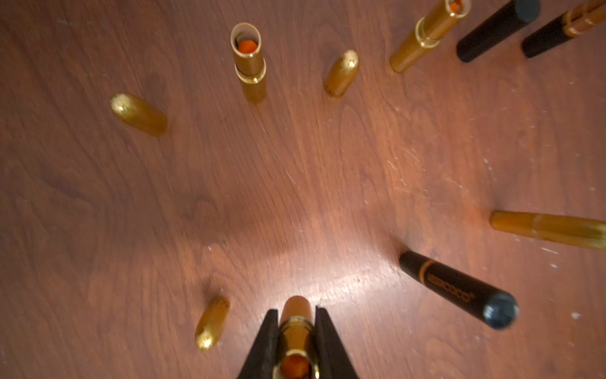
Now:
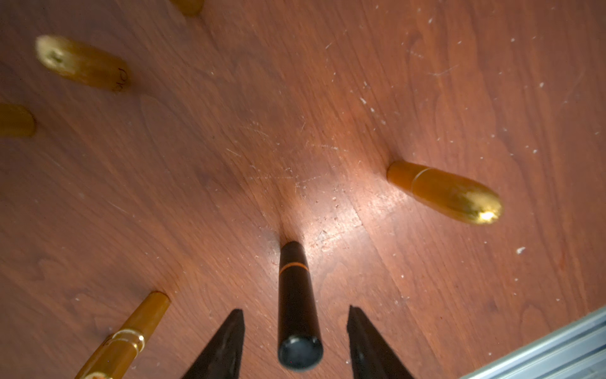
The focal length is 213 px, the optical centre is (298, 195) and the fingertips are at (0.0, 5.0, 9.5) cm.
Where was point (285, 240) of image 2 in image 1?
[405, 249]
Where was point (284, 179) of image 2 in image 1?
[420, 197]
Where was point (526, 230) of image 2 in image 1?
[580, 299]
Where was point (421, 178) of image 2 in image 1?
[542, 219]
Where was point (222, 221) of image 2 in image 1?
[364, 215]
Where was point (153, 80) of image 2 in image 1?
[358, 99]
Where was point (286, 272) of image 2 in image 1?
[432, 265]
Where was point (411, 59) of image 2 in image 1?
[518, 145]
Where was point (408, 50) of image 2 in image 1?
[517, 139]
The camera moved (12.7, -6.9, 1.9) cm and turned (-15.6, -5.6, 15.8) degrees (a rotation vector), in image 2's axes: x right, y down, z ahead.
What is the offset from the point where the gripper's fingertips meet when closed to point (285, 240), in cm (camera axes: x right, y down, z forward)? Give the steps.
Same point in image 1: (405, 249)
Lens distortion: small
Corrected for the turn = (405, 249) rotated by (15.6, 5.6, -15.8) degrees = (434, 157)
Parallax in x = 434 - 285 = 149 px
Pixels from centre = 434 - 298 = 136 px
Depth = (focal length × move right - pixels from centre × move ahead) / parallax = (213 × 12.7 - 136 × 1.9) / 149 = (2705.1 - 258.4) / 149 = 2446.7 / 149 = 16.4 cm
Right of the camera ≈ -1.0 cm
Down from the camera ≈ 3.3 cm
From the fingertips = (right, down, depth) - fingertips = (-1.0, 3.3, 16.4) - (0.0, 5.0, 9.5) = (-1.0, -1.7, 6.9) cm
Between the fingers? no
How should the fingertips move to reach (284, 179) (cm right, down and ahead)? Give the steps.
Same point in image 1: (420, 197)
Lens distortion: small
Corrected for the turn = (420, 197) rotated by (15.6, 5.6, -15.8) degrees = (445, 95)
Parallax in x = 445 - 284 = 161 px
Pixels from centre = 445 - 298 = 147 px
Depth = (focal length × move right - pixels from centre × move ahead) / parallax = (213 × 12.7 - 147 × 1.9) / 161 = (2705.1 - 279.3) / 161 = 2425.8 / 161 = 15.1 cm
Right of the camera = (x - centre x) × depth / focal length = (284 - 298) × 15.1 / 213 = -1.0 cm
Down from the camera = (y - centre y) × depth / focal length = (179 - 195) × 15.1 / 213 = -1.1 cm
From the fingertips = (right, down, depth) - fingertips = (-1.0, -1.1, 15.1) - (0.0, 5.0, 9.5) = (-1.0, -6.1, 5.6) cm
Between the fingers? no
